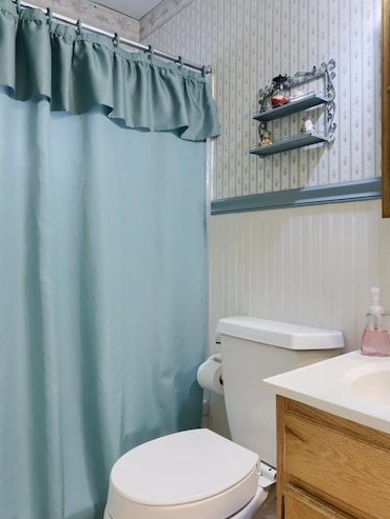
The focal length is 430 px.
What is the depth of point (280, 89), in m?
1.528
